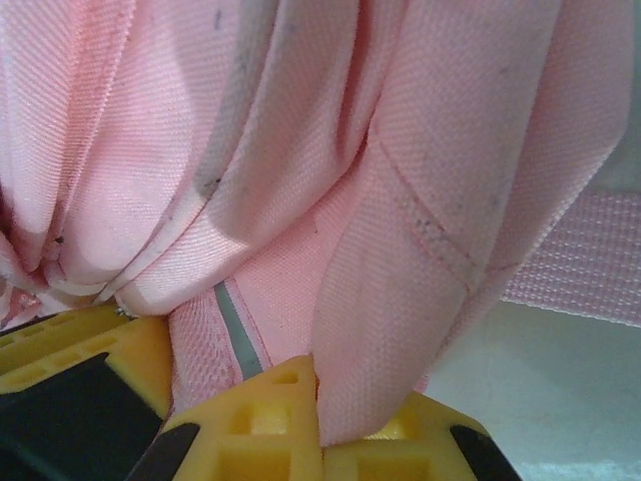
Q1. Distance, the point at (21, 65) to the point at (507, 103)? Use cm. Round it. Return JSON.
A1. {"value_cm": 10}

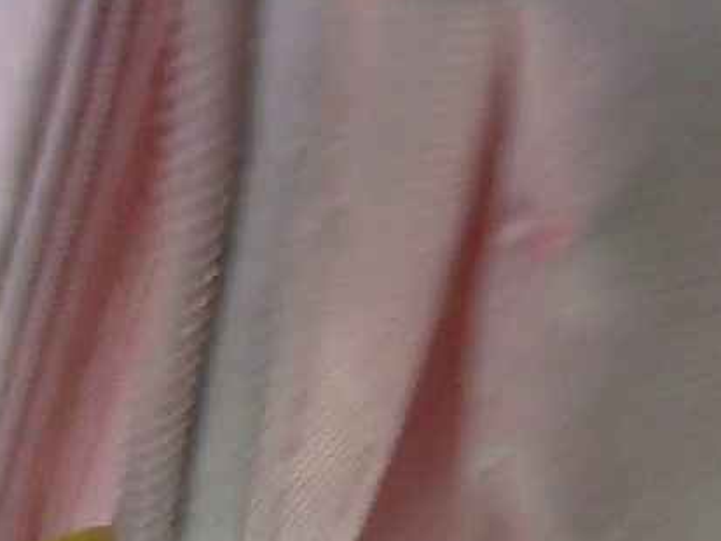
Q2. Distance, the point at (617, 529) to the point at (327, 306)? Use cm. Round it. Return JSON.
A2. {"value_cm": 5}

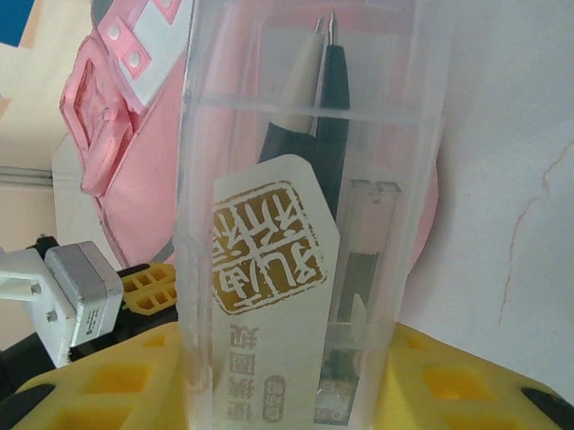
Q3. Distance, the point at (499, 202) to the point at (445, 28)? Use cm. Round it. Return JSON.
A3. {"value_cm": 11}

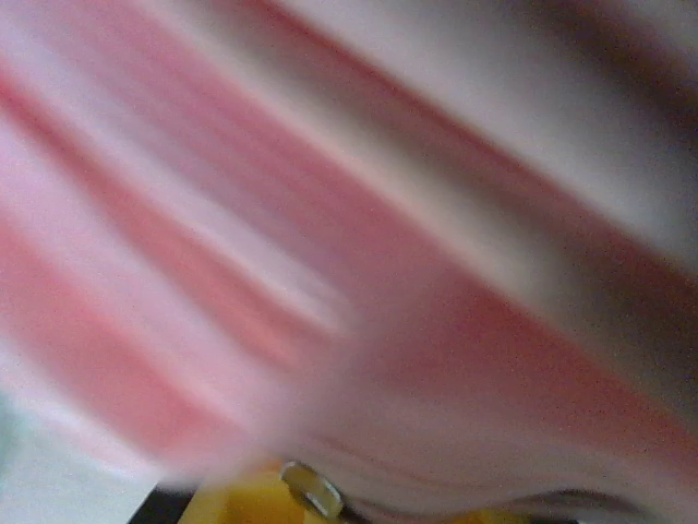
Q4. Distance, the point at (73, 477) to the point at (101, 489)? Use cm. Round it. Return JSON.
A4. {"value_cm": 1}

